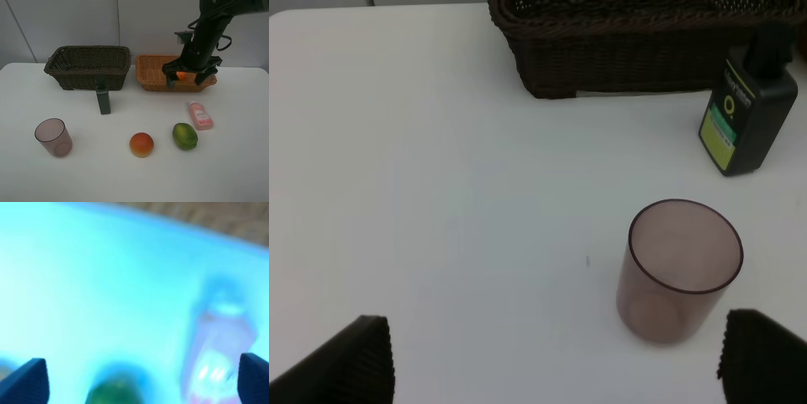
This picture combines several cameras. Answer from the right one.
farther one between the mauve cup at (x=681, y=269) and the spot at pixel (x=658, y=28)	The spot at pixel (x=658, y=28).
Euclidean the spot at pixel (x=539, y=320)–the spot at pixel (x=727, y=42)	12.2 in.
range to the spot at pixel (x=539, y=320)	14.9 in.
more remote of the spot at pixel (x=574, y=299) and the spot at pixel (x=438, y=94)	The spot at pixel (x=438, y=94).
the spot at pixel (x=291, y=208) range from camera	17.4 in.
